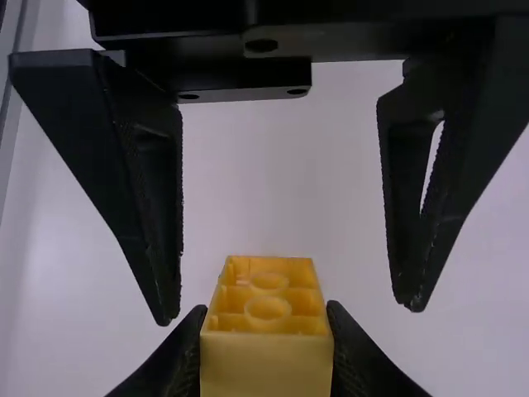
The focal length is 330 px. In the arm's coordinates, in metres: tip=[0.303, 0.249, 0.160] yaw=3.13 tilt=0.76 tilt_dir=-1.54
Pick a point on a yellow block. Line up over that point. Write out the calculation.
Yellow block: pixel (266, 364)
Going straight down, the gripper lands at: (267, 321)
Error right in the picture ≈ 0.000 m
Error up in the picture ≈ -0.008 m
Picture right, in the arm's axes = (cos(yaw), sin(yaw)) = (cos(3.13), sin(3.13)) = (-1.000, 0.012)
Picture up, in the arm's axes = (-sin(yaw), cos(yaw)) = (-0.012, -1.000)
Move = error right × picture right + error up × picture up = 0.000 × (-1.000, 0.012) + (-0.008) × (-0.012, -1.000) = (0.000, 0.008) m
New position = tip + move = (0.303, 0.249) + (0.000, 0.008) = (0.303, 0.257) m
Length of the move = √(0.000² + 0.008²) = 0.008 m
Lined up before moving (within 0.02 m)? 0.008 < 0.02, so yes
